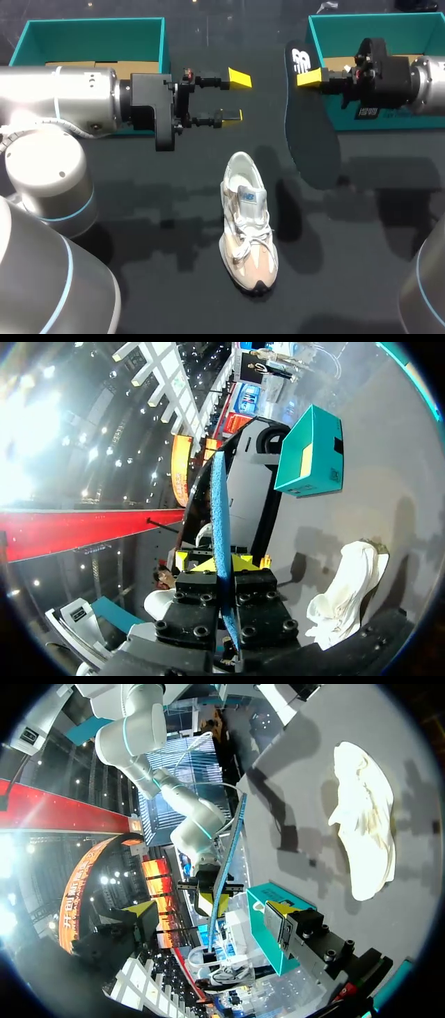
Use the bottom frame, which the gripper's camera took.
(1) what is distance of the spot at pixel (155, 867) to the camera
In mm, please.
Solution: 6732 mm.
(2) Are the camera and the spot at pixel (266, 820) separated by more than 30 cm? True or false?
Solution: True.
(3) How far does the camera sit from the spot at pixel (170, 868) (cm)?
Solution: 680.4 cm.
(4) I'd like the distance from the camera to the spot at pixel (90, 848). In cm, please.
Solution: 388.3 cm.
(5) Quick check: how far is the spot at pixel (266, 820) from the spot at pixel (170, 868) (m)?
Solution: 6.711 m.
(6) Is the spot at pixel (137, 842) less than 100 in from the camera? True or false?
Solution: False.
